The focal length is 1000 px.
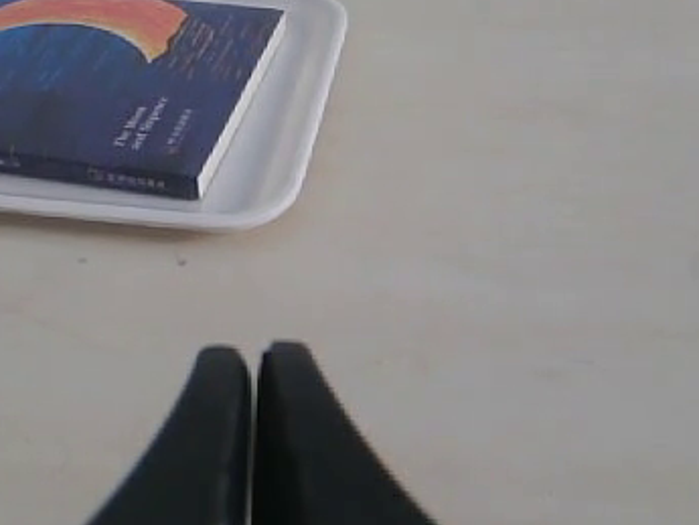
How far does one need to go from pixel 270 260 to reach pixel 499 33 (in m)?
0.20

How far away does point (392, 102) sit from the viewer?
0.46 metres

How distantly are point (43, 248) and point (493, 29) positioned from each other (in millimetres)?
257

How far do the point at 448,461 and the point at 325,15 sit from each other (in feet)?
0.89

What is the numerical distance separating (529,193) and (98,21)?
23.7cm

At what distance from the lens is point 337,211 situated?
1.339ft

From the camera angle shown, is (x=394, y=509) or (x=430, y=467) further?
(x=430, y=467)

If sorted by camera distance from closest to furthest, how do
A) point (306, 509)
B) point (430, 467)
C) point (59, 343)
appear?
point (306, 509), point (430, 467), point (59, 343)

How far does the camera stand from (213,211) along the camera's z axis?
40.3 cm

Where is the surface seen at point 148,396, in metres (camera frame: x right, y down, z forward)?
(-0.068, 0.045, 0.339)

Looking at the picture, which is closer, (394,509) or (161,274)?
(394,509)

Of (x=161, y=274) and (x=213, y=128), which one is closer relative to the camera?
(x=161, y=274)

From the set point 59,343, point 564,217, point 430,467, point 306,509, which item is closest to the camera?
point 306,509

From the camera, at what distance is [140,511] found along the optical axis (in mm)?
81

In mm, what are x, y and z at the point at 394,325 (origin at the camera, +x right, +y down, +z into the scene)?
(16, 22, 362)

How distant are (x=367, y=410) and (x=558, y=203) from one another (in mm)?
129

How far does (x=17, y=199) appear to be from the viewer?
40.5cm

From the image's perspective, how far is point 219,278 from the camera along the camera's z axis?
38.0 cm

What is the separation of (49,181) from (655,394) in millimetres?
250

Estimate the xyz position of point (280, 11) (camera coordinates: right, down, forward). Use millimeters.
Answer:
(-35, -129, 504)

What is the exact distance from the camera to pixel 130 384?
0.34m

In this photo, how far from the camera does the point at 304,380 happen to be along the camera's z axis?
0.11 metres

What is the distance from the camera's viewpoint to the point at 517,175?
16.71 inches
